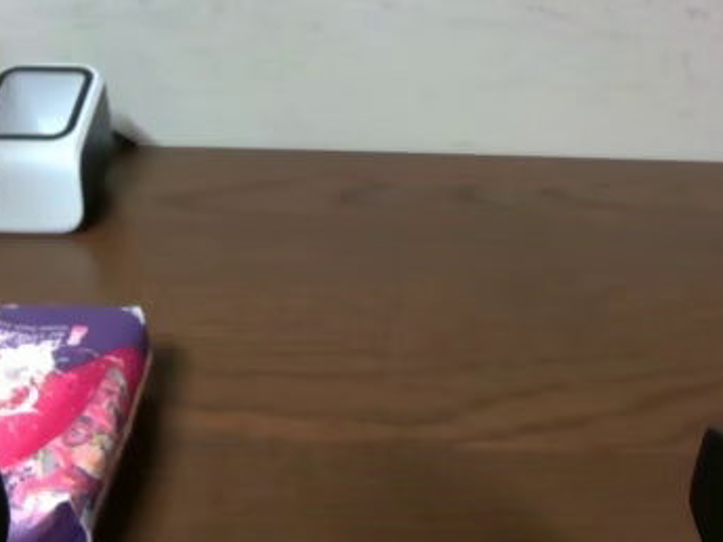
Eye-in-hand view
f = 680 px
The spot at pixel (127, 454) appears at a camera distance of 31.2 cm.
The vector from the spot at pixel (612, 366) to the spot at pixel (171, 28) has a length of 42.5 cm.
The spot at pixel (295, 5) sits 54.6 cm from the camera.
Relative to the camera, the spot at pixel (696, 330) sits at a depth of 41.3 cm.
The distance between the camera and the spot at pixel (171, 28) comes out to 55.3 cm.
